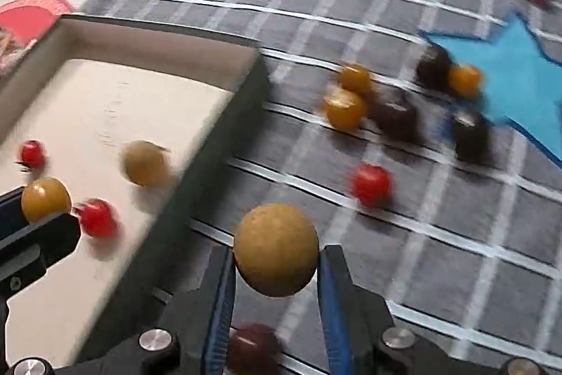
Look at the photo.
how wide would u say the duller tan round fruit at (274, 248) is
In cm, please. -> I'd estimate 2.4 centimetres.
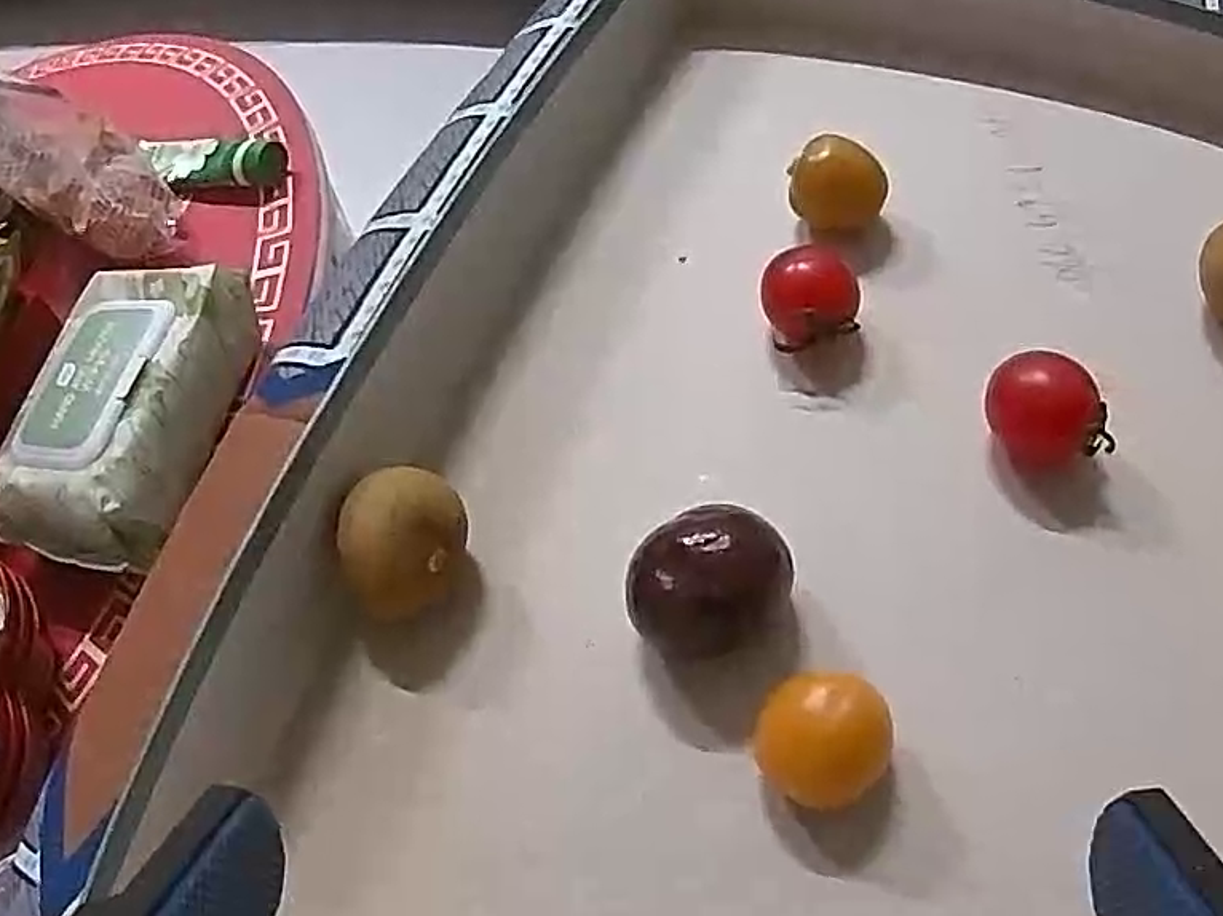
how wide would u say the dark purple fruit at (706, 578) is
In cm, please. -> I'd estimate 2.7 centimetres.
